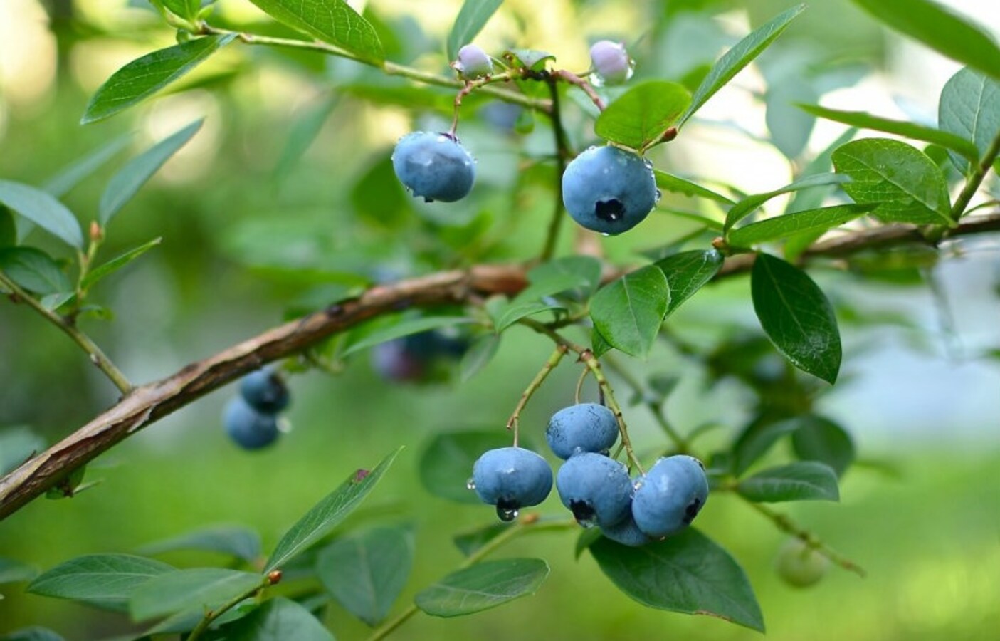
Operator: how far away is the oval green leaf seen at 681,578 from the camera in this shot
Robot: Its depth is about 24.5cm.
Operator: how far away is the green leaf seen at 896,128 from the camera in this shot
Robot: Its depth is about 20.5cm.
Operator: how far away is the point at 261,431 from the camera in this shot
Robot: Its depth is about 31.7cm.
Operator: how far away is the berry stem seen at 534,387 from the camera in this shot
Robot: Its depth is about 23.2cm.
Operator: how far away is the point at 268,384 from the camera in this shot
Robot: Its depth is about 30.5cm.
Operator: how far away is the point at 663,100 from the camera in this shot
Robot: Its depth is about 21.0cm.
